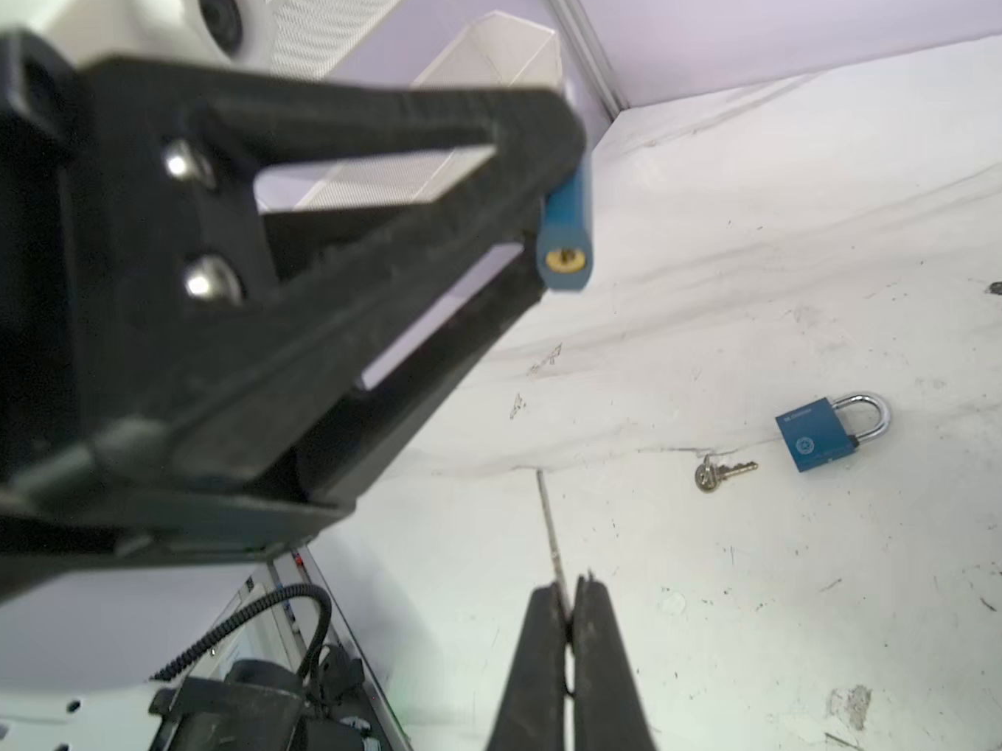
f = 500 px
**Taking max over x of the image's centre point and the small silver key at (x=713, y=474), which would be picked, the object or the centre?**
the object

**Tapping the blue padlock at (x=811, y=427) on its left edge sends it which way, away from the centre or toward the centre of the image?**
away from the centre

